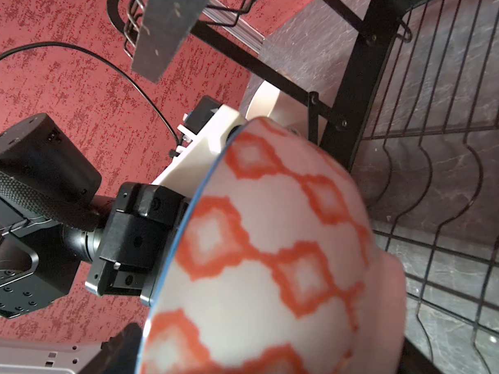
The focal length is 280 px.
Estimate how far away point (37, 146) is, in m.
0.182
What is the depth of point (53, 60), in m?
0.633
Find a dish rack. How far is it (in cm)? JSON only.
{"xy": [488, 128], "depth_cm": 21.7}
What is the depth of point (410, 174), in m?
0.262
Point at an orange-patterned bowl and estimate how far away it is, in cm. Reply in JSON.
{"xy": [272, 334], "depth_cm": 5.8}
